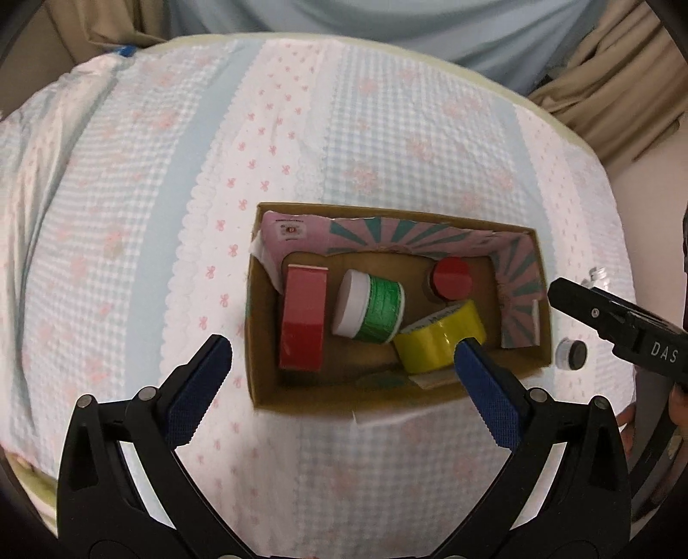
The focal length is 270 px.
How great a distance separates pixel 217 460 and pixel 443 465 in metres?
0.275

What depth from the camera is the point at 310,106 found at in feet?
1.165

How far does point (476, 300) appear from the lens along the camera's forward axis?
1.028ft

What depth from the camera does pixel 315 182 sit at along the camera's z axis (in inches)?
12.69

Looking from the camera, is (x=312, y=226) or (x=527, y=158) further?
(x=527, y=158)

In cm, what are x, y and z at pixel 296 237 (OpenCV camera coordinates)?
(-4.7, -2.9, 26.3)

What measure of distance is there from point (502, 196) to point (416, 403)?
34.6 centimetres

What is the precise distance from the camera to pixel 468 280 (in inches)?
11.67

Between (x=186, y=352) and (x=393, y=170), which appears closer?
(x=186, y=352)

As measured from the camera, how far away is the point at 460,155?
374mm

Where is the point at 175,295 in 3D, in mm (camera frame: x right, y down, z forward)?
(-192, 34, 259)

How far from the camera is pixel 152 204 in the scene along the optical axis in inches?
10.81

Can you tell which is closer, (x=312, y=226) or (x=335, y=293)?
(x=312, y=226)

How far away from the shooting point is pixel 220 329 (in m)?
0.266

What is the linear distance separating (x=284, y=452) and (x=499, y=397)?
0.858 feet

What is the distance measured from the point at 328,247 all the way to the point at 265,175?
129 millimetres

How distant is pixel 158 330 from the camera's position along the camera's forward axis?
0.243 metres

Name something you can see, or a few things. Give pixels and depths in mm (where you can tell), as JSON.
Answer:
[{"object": "cardboard box", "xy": [262, 379], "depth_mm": 198}, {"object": "yellow tape roll", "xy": [441, 342], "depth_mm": 231}, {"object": "red-lidded tin", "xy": [452, 280], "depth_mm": 293}, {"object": "white lid", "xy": [352, 304], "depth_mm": 237}, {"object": "dark-lidded pot", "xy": [572, 355]}, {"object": "red carton", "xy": [303, 318], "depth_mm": 247}]
